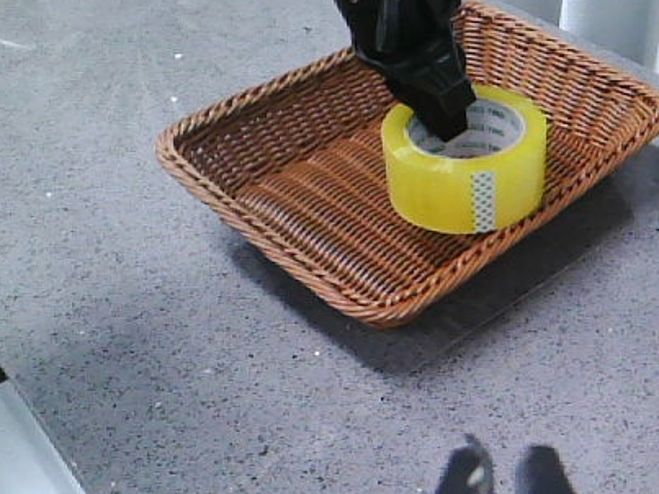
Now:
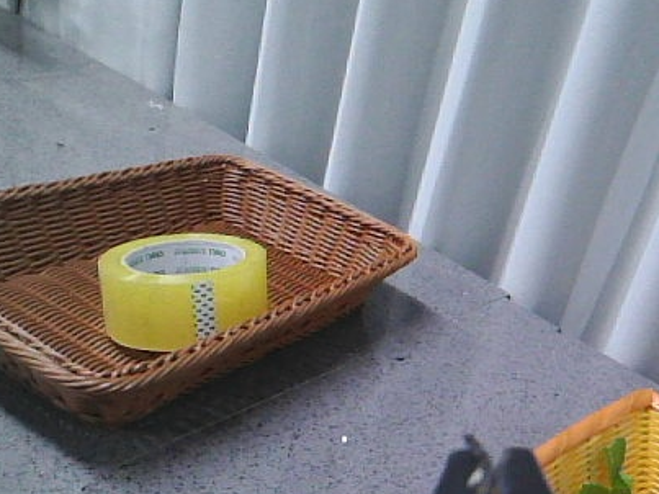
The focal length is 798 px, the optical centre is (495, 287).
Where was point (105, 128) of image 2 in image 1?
out of view
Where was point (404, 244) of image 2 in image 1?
[657, 106]
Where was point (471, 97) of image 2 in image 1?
out of view
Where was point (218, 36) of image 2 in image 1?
out of view
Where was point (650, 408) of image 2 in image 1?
out of view
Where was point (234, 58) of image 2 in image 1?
out of view
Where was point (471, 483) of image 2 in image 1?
on the gripper
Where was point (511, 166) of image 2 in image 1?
out of view
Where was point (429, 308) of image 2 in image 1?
out of view
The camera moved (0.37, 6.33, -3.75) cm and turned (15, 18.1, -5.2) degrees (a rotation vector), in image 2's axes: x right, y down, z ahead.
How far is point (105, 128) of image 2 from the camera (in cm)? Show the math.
In image 1: out of view, so can't triangulate
Estimated depth ≈ 93.4 cm
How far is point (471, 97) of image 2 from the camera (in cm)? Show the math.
In image 1: out of view, so can't triangulate
Estimated depth ≈ 80.8 cm
